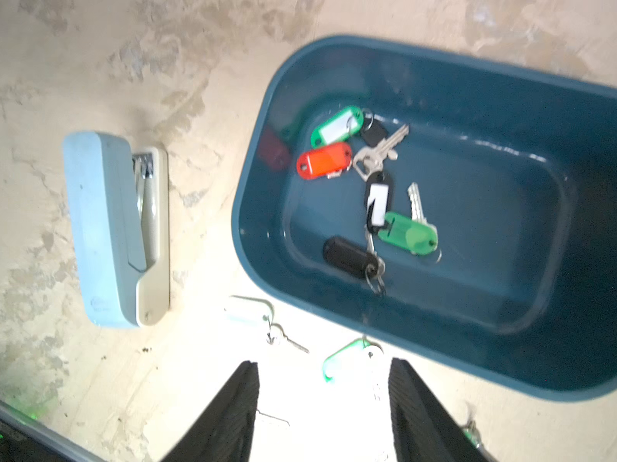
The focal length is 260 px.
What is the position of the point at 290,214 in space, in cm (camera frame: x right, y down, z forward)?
(-1.5, -1.4, 23.2)

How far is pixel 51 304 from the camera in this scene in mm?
282

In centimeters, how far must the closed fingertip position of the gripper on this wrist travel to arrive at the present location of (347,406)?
15.2

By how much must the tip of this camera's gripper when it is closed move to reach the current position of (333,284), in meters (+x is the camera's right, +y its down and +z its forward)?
(0.015, -0.008, 0.122)

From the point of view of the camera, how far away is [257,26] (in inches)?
10.02

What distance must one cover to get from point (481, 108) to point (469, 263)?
0.11 metres

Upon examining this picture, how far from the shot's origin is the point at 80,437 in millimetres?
266

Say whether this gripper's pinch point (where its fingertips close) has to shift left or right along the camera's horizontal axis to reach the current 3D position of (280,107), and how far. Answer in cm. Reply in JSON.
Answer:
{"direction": "left", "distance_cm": 2.6}

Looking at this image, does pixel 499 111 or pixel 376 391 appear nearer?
pixel 499 111

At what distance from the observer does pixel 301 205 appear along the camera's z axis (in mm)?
232

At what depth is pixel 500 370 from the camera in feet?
0.47

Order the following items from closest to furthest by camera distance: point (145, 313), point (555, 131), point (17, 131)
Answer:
point (555, 131) → point (145, 313) → point (17, 131)

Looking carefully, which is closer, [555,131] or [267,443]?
[555,131]

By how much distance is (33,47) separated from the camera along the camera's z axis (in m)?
0.31

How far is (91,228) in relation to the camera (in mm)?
205

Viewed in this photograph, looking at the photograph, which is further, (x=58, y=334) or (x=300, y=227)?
(x=58, y=334)

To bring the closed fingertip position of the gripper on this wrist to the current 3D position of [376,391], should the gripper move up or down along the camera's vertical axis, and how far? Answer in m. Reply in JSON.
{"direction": "down", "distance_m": 0.074}

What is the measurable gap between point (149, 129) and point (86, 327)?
0.19m

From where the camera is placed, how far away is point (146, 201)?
247 mm

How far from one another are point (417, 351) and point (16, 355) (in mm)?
392

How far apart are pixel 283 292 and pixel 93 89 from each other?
30.1 centimetres

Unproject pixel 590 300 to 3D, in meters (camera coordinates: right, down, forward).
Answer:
(0.183, 0.042, 0.157)

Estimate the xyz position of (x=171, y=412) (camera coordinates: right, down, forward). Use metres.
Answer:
(-0.125, 0.156, 0.248)

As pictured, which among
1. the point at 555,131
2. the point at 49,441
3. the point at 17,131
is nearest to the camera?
the point at 555,131

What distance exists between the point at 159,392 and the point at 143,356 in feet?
0.11

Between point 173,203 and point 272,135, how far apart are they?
0.432 ft

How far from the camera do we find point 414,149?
0.22 meters
